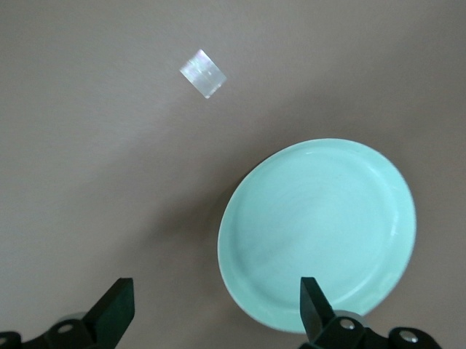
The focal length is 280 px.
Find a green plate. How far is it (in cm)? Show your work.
Pixel: (324, 211)
Edges: (219, 262), (413, 204)
Size in pixels = sqrt((413 - 219)**2 + (262 - 204)**2) = 202 px
Real size ~ 17.9 cm
Distance from the camera = focal length * real size / size in pixels = 280 * 17.9 / 202 = 24.8 cm
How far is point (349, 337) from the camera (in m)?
0.096
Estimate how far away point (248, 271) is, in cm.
25.1
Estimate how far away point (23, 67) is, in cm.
19.6
